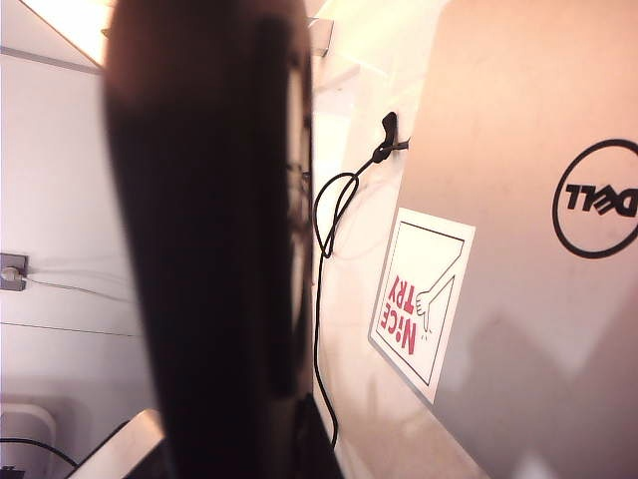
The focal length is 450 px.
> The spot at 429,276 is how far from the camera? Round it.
around 0.25 m
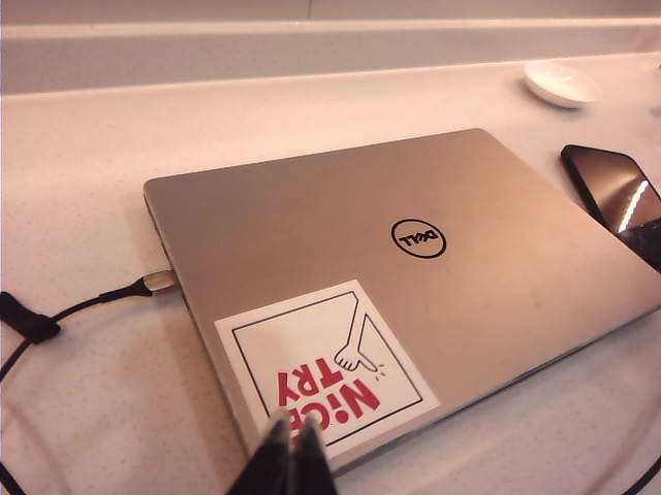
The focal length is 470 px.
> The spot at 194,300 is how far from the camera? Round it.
around 0.26 m
